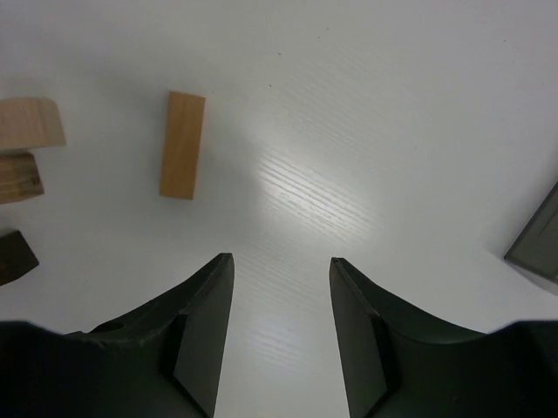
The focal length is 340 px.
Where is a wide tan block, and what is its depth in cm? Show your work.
Position in the image: (30, 119)
Edges: (32, 97), (32, 147)
Size in the image = 147 - 97 = 50 px
Actual size ~ 3.1 cm
Depth = focal length * actual size / size in the image = 340 * 3.1 / 50 = 21.1 cm
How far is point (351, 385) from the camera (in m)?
0.103
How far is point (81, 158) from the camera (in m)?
0.247
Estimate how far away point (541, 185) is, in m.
0.322
